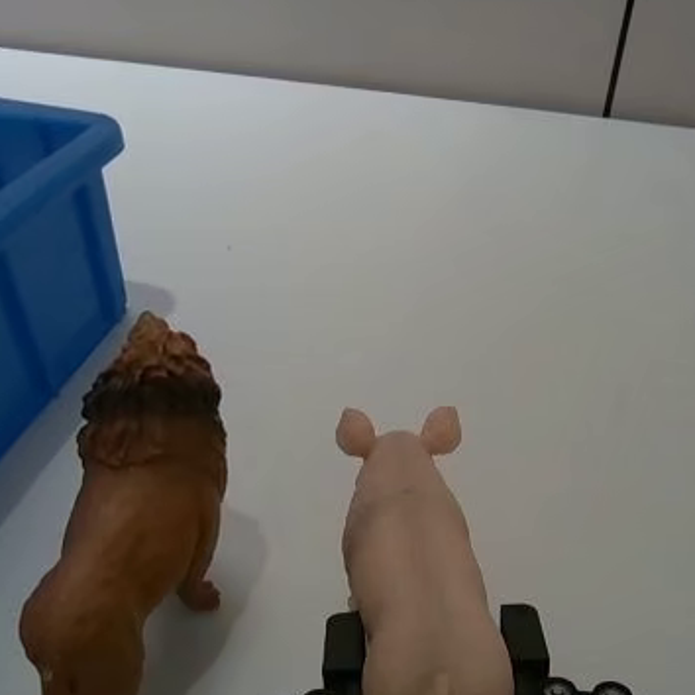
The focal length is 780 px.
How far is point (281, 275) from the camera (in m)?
0.332
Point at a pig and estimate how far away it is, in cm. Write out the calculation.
Position in the image: (411, 558)
Edge pixels: (352, 604), (484, 585)
Size in the image = √((484 - 352)² + (604 - 585)²) = 133 px
Physical size ≈ 2.8 cm
Depth = focal length × physical size / size in the image = 780 × 2.8 / 133 = 16.4 cm
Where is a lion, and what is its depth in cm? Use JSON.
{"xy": [150, 536], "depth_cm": 16.4}
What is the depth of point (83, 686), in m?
0.148
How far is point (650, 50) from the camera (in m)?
0.465
